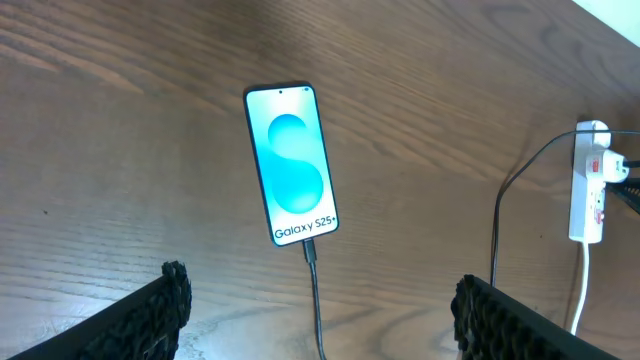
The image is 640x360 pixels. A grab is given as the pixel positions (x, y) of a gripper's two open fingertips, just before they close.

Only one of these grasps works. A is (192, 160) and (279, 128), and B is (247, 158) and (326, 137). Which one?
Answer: B

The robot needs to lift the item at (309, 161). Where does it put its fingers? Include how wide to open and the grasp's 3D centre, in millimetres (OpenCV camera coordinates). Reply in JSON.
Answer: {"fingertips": [[250, 168], [326, 136]], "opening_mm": 90, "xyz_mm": [-34, -30, 335]}

